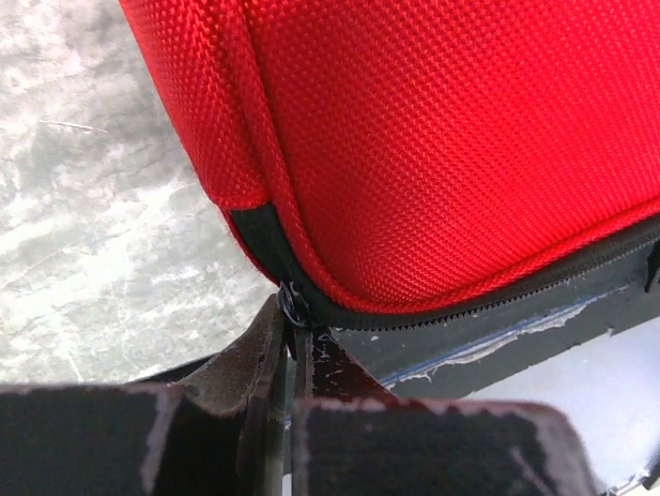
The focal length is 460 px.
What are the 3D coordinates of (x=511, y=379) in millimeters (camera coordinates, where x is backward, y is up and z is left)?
(-376, -107, -147)

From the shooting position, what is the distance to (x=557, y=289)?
0.340 meters

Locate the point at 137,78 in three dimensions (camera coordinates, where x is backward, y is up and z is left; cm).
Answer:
(-16.2, 6.0, 6.8)

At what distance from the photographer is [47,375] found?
20.7 cm

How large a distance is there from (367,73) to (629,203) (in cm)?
8.8

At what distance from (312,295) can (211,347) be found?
0.488 feet

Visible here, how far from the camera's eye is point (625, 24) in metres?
0.096

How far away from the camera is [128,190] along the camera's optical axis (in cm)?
18.0

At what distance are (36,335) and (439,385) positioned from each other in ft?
0.831

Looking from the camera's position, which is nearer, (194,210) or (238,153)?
(238,153)

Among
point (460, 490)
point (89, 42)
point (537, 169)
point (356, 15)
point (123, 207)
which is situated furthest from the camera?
point (123, 207)

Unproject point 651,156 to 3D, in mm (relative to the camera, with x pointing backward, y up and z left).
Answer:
(-121, 24, -83)

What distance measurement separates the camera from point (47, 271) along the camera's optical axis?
0.601 feet

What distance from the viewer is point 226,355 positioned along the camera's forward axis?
0.095 meters

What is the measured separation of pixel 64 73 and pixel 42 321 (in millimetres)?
104

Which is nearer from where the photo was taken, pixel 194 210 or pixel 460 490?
pixel 460 490

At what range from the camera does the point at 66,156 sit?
16.5 cm

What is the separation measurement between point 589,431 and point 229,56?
0.584 metres

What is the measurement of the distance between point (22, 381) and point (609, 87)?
244mm

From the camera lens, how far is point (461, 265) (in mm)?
114

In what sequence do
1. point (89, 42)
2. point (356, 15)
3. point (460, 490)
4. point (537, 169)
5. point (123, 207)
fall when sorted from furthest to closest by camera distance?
point (123, 207)
point (89, 42)
point (537, 169)
point (356, 15)
point (460, 490)

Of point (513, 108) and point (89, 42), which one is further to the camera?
point (89, 42)

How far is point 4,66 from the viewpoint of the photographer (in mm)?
145
